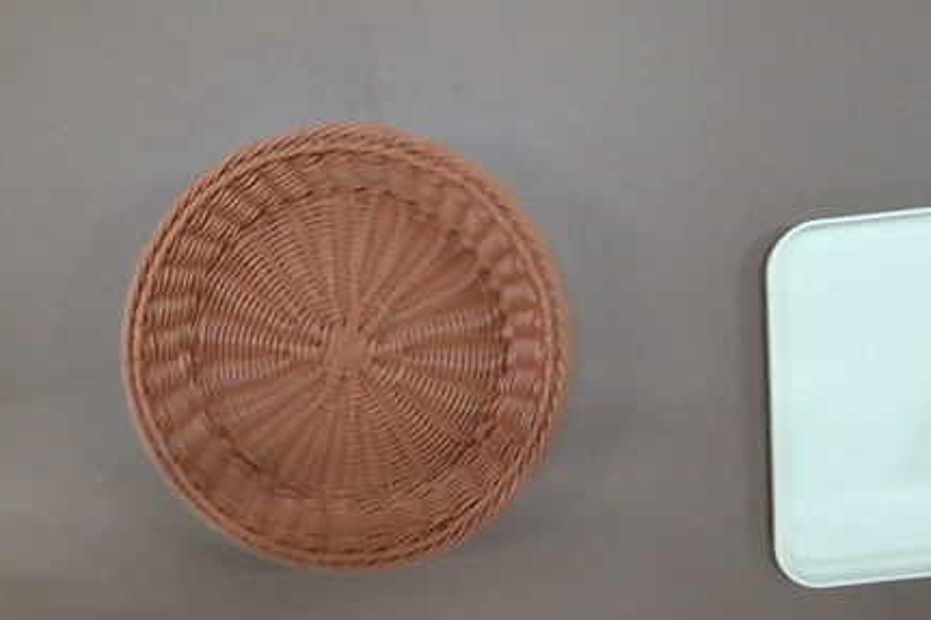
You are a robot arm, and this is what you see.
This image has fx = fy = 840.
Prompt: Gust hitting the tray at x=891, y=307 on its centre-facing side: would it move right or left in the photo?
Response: right

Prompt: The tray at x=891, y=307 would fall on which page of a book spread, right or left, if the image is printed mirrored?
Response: left

